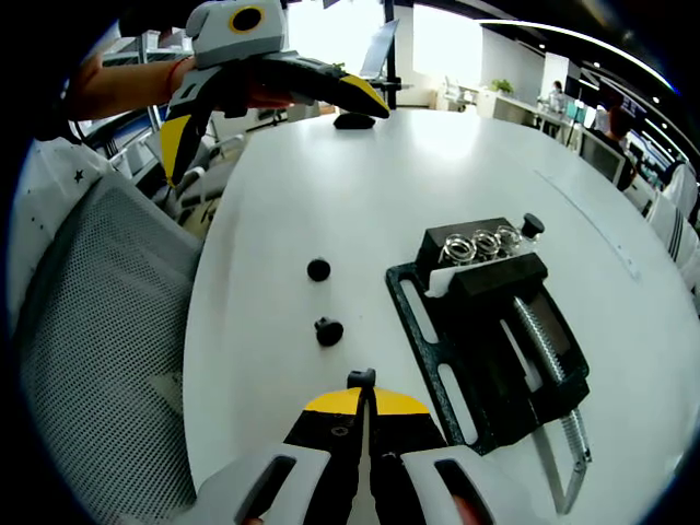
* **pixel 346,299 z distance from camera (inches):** 6.8
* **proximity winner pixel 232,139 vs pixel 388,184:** pixel 388,184
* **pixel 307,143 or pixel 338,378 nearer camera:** pixel 338,378
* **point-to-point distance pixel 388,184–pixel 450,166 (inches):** 4.8
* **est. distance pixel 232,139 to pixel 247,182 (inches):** 54.0
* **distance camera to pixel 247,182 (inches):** 12.2
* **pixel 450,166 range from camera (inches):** 12.2
